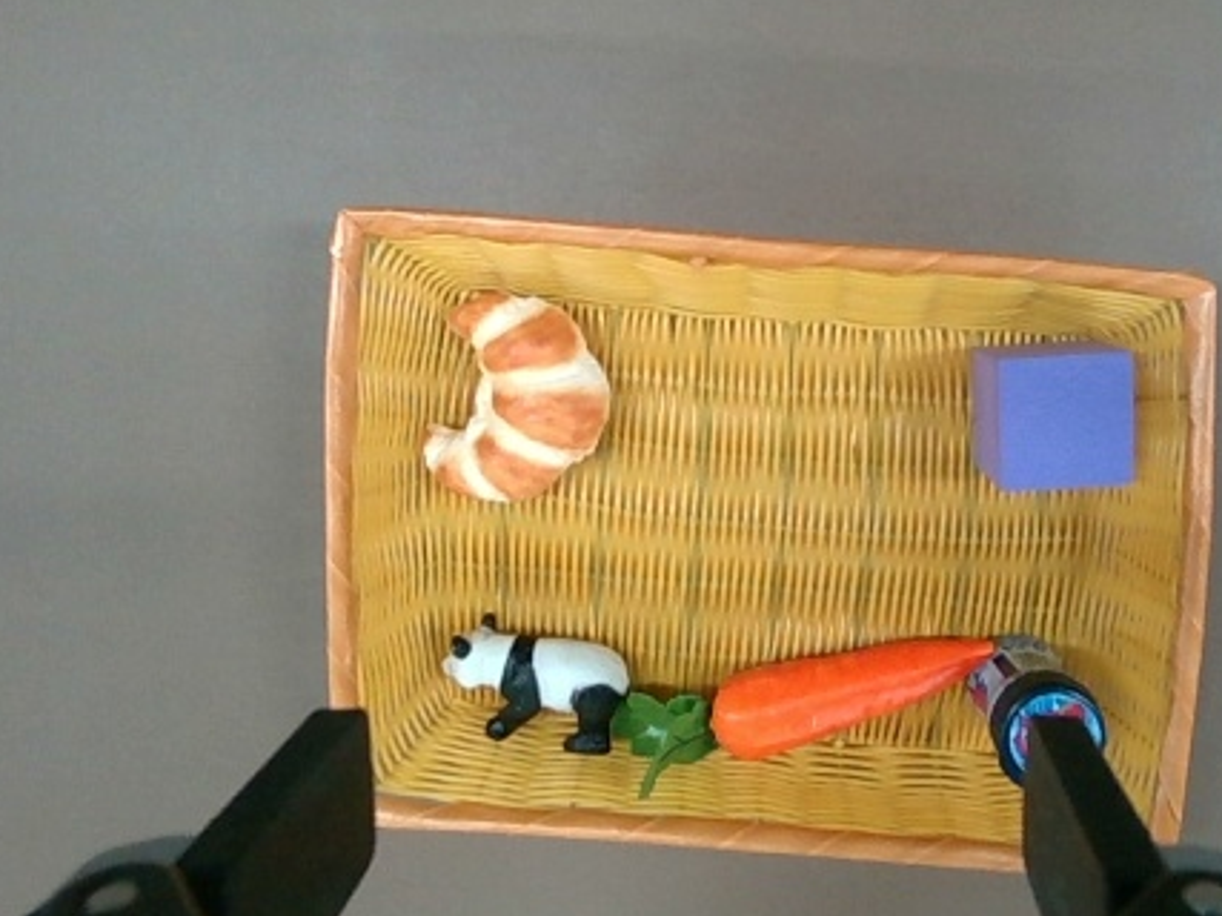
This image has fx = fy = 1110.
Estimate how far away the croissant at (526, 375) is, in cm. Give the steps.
Real size ≈ 9.5 cm
Opposite edges: (501, 500), (542, 301)
Apparent size = √((542 - 501)² + (500 - 301)²) = 203 px
Distance from the camera = focal length · real size / apparent size = 1110 · 9.5 / 203 = 51.9 cm
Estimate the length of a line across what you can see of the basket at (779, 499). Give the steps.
Real size ≈ 39.5 cm
Opposite edges: (331, 513), (1202, 575)
Apparent size = √((1202 - 331)² + (575 - 513)²) = 873 px
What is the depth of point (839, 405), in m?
0.554
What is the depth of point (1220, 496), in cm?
56.7
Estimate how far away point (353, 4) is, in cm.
54.1
